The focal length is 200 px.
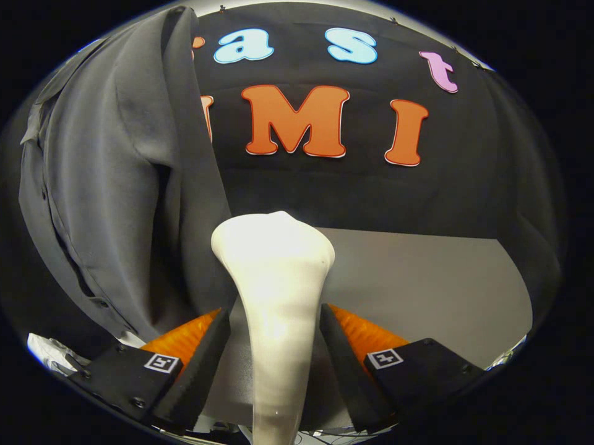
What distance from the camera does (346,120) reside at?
67.6cm

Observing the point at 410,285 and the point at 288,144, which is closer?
the point at 410,285

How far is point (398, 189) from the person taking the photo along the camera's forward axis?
81.9 cm

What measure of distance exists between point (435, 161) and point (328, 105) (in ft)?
1.806

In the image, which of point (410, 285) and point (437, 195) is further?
point (437, 195)

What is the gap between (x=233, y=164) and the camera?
81.7cm

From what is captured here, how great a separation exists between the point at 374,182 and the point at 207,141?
0.816m

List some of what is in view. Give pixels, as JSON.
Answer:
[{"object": "grey tabletop", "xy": [430, 283]}, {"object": "white garment steamer", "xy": [275, 290]}, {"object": "black booth wall", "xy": [479, 154]}, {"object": "dark grey shirt", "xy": [121, 185]}]

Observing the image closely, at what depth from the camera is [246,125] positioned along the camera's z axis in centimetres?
70.8

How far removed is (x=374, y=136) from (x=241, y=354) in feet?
2.834

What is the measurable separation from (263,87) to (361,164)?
544 millimetres

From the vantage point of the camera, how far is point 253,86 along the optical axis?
603 mm

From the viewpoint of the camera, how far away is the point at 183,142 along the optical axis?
0.368 ft

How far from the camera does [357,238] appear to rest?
25.7 cm

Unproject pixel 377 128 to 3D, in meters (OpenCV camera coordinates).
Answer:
(0.339, -0.438, 0.679)

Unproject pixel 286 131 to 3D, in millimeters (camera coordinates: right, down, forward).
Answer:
(-32, -419, 725)

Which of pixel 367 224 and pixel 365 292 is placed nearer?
pixel 365 292

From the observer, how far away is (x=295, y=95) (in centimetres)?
62.7
